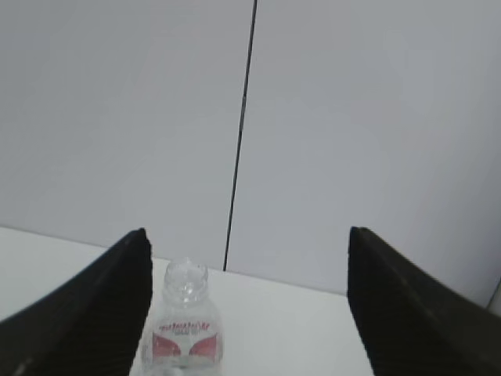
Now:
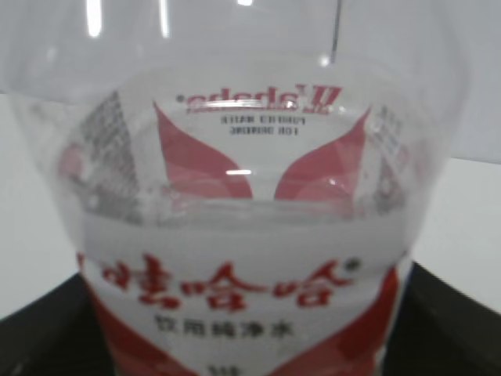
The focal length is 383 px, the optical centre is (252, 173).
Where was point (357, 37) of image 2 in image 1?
[242, 220]
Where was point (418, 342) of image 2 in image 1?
on the gripper
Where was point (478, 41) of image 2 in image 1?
[302, 229]
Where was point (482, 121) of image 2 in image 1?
[309, 266]
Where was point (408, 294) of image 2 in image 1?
on the gripper
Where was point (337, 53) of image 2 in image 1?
[231, 226]
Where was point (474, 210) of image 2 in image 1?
[299, 322]
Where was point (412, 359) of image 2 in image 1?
on the gripper
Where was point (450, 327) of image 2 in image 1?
on the gripper
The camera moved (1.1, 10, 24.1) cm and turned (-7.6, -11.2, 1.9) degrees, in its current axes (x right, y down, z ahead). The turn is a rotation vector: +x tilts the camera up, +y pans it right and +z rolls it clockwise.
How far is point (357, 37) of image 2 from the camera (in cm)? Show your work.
Match in image 1: (242, 220)
Lens distortion: small
Without the rotation = (242, 220) rotated by (7.6, 11.2, -1.9) degrees = (318, 168)
Disparity in y = 168 - 37 = 131 px
Pixels from centre = 168 - 173 = -5 px
Depth = (focal length · move down - pixels from centre · move ahead) / disparity = (383 · 10 - (-5) · 24.1) / 131 = (3830 - (-120.5)) / 131 = 3950.5 / 131 = 30.2 cm
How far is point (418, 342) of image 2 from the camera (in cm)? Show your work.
Match in image 1: it moves with the camera, so can't triangulate
Depth by eye ≈ 7.7 cm
